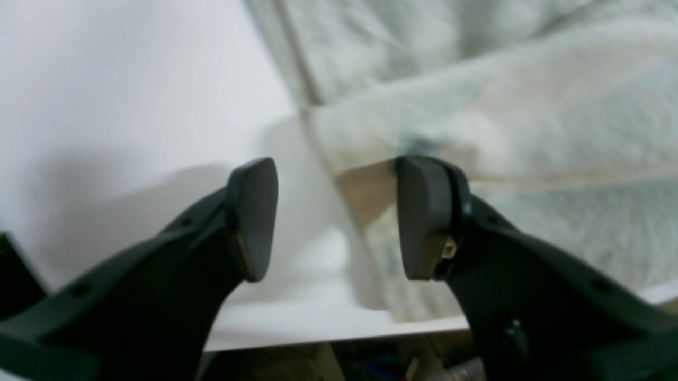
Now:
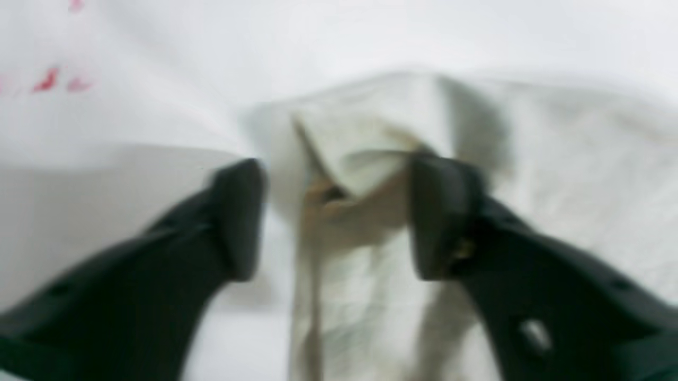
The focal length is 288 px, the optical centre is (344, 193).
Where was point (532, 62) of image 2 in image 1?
out of view
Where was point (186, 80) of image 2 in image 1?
out of view
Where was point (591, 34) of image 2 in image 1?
out of view
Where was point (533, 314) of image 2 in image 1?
on the gripper
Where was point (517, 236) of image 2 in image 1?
on the gripper
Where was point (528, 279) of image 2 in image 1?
on the gripper
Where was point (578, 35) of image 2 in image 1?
out of view
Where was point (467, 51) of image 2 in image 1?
out of view
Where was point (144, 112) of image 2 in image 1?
out of view
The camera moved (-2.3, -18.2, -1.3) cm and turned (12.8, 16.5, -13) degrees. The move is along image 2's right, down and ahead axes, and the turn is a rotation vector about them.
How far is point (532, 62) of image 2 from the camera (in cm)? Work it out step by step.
Same point in image 1: out of view, so can't triangulate
Depth by eye ≈ 13.8 cm
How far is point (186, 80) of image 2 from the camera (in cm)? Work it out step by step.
Same point in image 1: out of view, so can't triangulate
Depth by eye ≈ 13.0 cm
